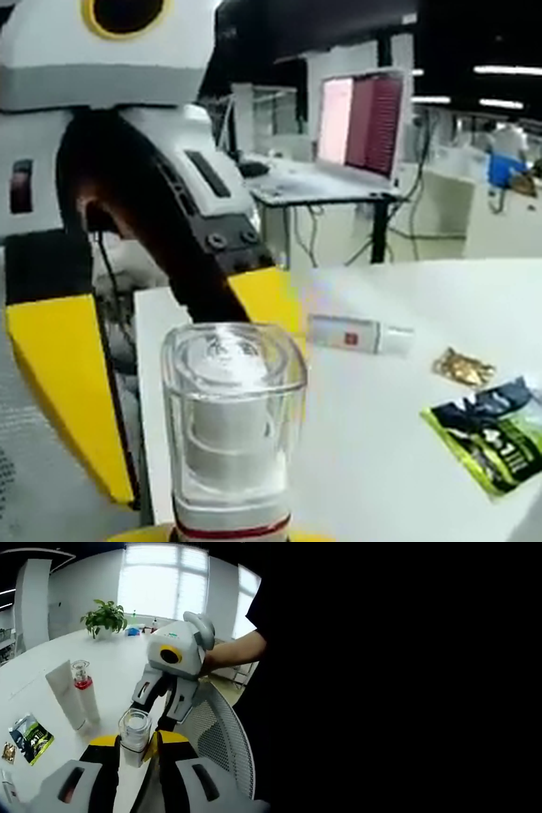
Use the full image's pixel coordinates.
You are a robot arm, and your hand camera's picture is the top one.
The distance from the camera to the glossy table seen at (404, 462) is 0.27 meters.
A string stretched from the point at (479, 192) to the glossy table seen at (404, 462) would measure 3.05 meters.
Relative to the camera, the point at (40, 323) sits at a depth of 0.08 meters.
Of the point at (492, 188) and the point at (407, 61), the one farther from the camera is the point at (407, 61).
Between the point at (450, 460) and the point at (500, 150), the one closer to the camera is the point at (450, 460).
The image puts the point at (479, 192) at a depth of 2.79 meters.
Looking through the camera, the point at (518, 89) is about 4.20 meters away.
The segment joining the point at (500, 150) and the point at (492, 188) has a length of 0.67 meters.
